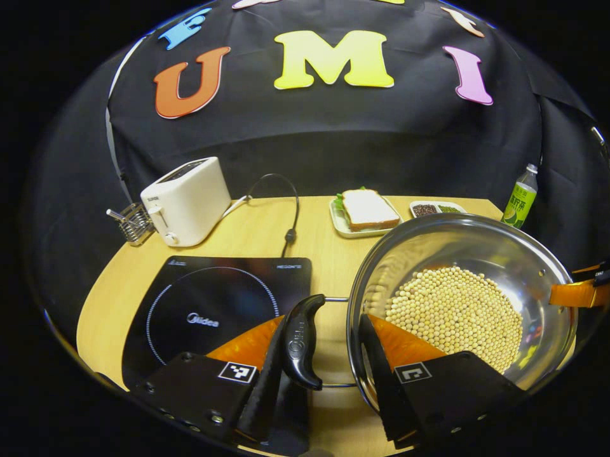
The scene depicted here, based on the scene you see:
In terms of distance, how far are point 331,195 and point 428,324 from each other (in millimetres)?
494

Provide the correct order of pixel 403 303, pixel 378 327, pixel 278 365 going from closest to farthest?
pixel 278 365
pixel 378 327
pixel 403 303

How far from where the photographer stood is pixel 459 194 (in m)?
0.542

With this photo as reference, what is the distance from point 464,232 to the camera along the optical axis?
0.187 m

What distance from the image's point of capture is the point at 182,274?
0.267m

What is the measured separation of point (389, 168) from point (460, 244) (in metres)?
0.404

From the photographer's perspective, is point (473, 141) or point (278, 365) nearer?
point (278, 365)

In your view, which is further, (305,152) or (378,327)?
(305,152)

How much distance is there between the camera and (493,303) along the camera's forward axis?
14.2 cm

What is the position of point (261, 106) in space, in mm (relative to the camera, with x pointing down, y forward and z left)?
(-377, 454, 133)

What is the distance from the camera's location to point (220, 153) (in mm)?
534

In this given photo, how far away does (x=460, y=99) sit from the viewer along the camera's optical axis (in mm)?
352

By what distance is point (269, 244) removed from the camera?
1.250 feet

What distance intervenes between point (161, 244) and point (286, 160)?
421 millimetres

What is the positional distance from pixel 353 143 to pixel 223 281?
1.592 feet

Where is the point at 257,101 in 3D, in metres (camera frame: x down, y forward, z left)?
(-0.395, 0.445, 0.147)

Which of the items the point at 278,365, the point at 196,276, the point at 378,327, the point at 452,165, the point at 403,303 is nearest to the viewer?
the point at 278,365

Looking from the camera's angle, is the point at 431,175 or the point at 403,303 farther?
the point at 431,175

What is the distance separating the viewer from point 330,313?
232 mm

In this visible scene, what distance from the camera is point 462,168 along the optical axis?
1.602 feet

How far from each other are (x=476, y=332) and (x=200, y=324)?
0.306 metres

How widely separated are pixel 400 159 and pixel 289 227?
15.28 inches

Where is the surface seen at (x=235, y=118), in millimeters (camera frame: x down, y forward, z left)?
(-351, 474, 210)
